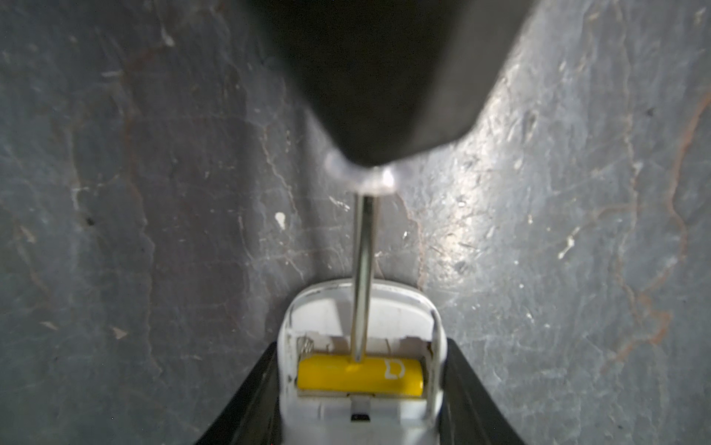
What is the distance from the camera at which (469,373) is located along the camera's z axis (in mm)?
76

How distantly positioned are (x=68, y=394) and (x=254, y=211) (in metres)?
0.107

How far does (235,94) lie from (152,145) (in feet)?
0.102

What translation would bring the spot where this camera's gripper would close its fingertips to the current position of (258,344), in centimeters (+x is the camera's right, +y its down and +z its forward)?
(-3.9, -0.4, 0.3)

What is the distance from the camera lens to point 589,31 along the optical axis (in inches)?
2.93

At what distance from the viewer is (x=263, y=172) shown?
3.19 inches

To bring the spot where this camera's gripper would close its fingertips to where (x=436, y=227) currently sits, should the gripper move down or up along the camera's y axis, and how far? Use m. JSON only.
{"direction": "up", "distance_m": 0.047}

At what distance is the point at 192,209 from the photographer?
3.28 inches

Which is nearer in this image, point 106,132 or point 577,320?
point 106,132

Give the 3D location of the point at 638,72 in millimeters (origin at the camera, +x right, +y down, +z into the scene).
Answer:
(87, -42, 78)

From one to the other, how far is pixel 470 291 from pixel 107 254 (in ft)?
0.429

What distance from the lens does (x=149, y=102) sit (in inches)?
2.96

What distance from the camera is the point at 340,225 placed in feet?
0.282

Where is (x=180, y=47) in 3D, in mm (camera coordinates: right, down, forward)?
(-52, -46, 72)

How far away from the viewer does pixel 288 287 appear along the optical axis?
0.091 meters

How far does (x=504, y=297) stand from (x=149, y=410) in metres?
0.150

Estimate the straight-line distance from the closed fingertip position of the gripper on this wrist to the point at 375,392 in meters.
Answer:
0.013

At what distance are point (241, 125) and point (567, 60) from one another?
10.2cm

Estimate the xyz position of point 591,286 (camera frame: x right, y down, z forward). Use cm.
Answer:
(8.9, 2.6, 9.5)

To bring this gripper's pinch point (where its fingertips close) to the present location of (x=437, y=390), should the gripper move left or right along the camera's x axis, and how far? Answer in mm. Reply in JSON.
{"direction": "right", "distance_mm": 26}

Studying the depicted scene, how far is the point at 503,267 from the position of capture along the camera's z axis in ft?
0.302

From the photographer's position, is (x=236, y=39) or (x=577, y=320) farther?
(x=577, y=320)

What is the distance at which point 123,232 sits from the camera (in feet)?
0.277

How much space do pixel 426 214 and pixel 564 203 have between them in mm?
49
